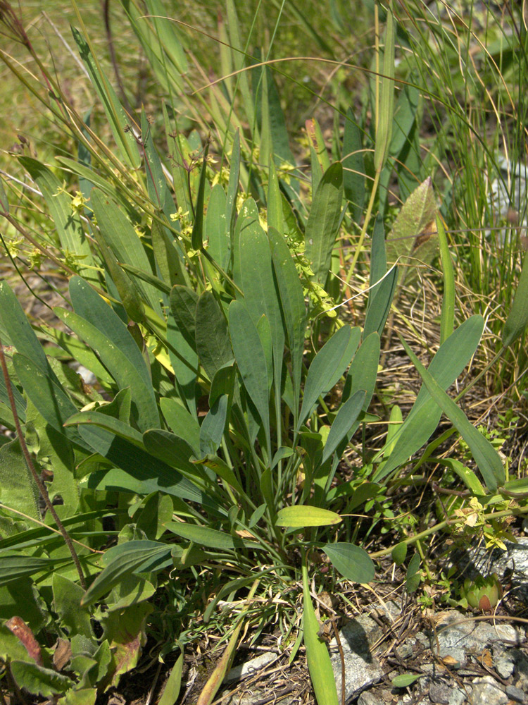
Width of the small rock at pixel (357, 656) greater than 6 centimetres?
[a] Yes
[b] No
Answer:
[b] No
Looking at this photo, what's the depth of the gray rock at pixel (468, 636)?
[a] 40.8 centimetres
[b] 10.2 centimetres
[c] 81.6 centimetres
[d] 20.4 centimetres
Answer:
[a] 40.8 centimetres
